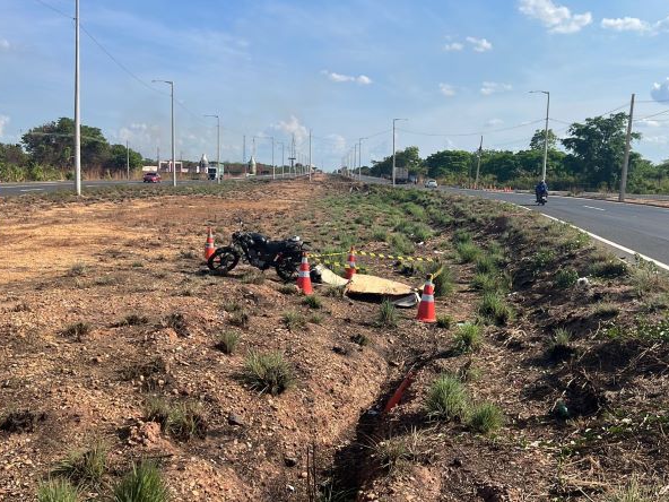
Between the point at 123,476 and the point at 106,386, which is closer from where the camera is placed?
the point at 123,476

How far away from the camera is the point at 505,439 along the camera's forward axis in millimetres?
4334

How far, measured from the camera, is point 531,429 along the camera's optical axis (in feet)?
14.9

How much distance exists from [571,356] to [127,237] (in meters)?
12.8

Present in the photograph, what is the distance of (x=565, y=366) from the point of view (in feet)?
18.5

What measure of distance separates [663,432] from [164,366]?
3.95 meters

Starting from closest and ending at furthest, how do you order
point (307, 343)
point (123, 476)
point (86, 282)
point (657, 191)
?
point (123, 476), point (307, 343), point (86, 282), point (657, 191)

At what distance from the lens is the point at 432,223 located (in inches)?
925

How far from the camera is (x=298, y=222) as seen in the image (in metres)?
21.8

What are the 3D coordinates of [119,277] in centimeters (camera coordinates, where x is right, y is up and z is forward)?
(-347, -43, 961)

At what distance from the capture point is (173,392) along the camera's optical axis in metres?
4.93

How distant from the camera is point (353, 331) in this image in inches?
292

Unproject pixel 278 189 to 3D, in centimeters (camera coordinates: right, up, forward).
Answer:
(-496, 547, 5263)

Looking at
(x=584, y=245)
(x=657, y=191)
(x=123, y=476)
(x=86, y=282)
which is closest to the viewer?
(x=123, y=476)

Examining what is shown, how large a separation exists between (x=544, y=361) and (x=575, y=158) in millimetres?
75760

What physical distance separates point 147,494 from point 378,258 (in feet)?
35.0

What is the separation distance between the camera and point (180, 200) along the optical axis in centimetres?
3388

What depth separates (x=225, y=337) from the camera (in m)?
6.07

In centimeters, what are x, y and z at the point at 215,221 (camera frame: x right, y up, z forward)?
(-437, 110, 2180)

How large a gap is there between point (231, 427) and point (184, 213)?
70.2 feet

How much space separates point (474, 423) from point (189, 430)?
2.16 m

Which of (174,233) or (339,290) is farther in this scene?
(174,233)

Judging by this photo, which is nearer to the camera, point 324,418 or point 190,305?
point 324,418
